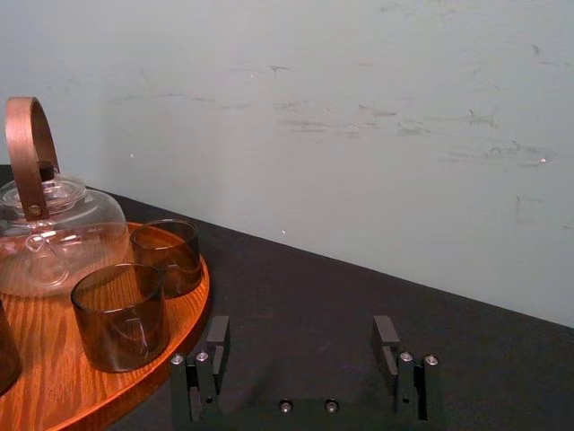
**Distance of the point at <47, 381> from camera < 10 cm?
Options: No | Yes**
No

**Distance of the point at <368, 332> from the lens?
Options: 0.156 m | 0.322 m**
0.322 m

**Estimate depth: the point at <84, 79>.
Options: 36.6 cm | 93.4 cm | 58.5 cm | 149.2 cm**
58.5 cm

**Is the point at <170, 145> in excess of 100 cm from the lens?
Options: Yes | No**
No

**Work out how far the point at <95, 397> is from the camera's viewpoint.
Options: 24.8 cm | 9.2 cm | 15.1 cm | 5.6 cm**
24.8 cm

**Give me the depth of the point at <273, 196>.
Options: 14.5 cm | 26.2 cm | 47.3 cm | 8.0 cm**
47.3 cm

